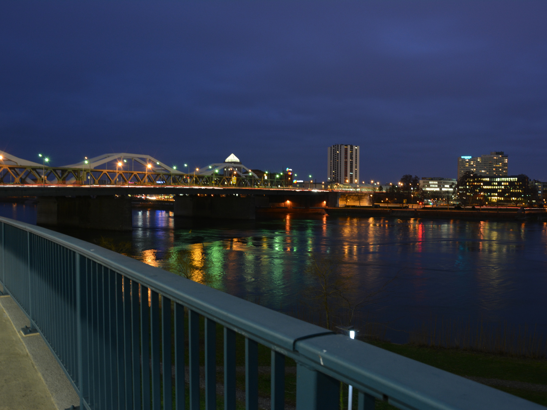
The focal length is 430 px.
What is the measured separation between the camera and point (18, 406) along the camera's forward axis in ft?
14.0

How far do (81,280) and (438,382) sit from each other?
142 inches

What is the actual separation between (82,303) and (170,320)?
1814 mm

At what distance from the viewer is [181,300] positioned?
7.46 ft

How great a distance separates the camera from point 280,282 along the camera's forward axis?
26372mm

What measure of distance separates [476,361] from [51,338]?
36.9ft

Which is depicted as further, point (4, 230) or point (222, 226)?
point (222, 226)

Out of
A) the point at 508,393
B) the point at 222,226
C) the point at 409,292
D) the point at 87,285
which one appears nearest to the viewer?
the point at 508,393

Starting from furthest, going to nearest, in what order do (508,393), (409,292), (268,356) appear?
(409,292) > (268,356) > (508,393)

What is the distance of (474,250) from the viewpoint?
4313 centimetres

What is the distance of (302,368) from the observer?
5.15ft

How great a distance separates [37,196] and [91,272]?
62.5 m

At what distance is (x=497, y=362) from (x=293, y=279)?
1615 cm

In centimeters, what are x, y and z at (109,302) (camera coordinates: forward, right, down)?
(344, -130, 77)

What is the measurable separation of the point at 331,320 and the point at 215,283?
1086 cm

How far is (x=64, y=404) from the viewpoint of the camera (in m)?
4.25

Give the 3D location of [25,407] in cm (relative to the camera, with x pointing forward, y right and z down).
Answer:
(424, -241, 198)

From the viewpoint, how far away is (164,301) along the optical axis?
258cm

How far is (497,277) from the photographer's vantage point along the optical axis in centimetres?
2889

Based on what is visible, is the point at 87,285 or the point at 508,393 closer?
the point at 508,393

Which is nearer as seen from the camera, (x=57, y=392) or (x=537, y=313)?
(x=57, y=392)

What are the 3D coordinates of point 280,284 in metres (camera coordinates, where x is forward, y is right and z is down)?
(25.75, 0.43, 4.77)

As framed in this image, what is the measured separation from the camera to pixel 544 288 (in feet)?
83.3
